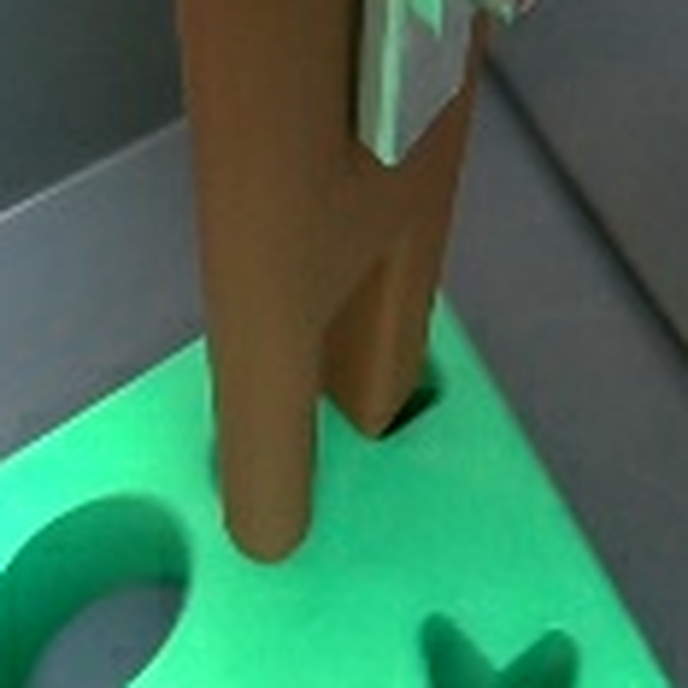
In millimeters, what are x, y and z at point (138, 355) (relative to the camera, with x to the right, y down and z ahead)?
(-72, 3, 318)

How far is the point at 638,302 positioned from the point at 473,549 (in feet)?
0.426

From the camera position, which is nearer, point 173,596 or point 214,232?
point 214,232

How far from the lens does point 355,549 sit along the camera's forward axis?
0.801ft

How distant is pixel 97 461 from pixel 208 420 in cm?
3.1

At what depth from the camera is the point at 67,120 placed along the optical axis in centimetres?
33.4

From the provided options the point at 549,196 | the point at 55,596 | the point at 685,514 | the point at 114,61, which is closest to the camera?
the point at 55,596

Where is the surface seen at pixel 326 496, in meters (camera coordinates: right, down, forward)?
(-0.005, 0.030, 0.248)

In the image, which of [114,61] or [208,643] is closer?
[208,643]

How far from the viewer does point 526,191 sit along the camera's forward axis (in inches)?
14.07

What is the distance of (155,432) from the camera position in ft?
0.830

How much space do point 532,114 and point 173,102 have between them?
0.142 meters

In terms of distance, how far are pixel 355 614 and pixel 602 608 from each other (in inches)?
2.47

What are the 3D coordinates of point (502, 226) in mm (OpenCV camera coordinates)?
(60, -34, 351)

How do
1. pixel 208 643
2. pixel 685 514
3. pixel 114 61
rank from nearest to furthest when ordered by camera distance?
pixel 208 643
pixel 685 514
pixel 114 61

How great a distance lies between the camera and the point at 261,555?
0.776ft

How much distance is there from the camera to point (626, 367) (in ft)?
1.080

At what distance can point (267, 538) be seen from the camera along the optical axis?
0.229 metres

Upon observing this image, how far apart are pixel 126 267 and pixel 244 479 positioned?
143 millimetres

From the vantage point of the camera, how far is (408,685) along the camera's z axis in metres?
0.232

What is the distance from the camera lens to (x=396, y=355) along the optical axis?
0.753ft

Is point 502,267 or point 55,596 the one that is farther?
point 502,267

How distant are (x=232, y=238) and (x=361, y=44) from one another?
0.033 m
